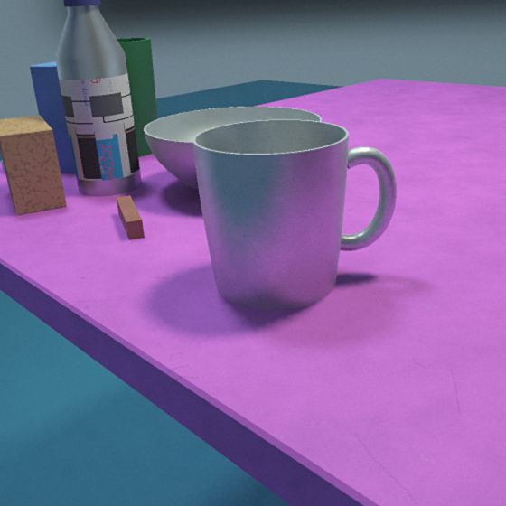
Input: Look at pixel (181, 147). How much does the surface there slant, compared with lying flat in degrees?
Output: 84 deg
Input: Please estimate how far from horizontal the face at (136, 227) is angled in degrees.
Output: 90 deg
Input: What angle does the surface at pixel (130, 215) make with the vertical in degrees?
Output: 89 deg
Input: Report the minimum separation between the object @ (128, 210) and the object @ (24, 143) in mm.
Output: 56mm
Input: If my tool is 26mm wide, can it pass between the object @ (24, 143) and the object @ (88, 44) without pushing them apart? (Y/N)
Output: N
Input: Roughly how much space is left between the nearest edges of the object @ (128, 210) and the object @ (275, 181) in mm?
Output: 86mm
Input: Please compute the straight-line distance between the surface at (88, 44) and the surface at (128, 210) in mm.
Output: 151mm
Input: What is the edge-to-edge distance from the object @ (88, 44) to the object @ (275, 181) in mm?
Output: 191mm
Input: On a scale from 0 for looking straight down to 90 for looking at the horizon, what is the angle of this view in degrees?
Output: 66 deg
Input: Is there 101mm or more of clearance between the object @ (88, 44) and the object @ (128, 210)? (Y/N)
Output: N
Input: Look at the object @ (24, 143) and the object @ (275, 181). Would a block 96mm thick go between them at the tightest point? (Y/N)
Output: Y
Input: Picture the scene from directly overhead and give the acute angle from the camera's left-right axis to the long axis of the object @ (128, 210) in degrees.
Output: 71 deg
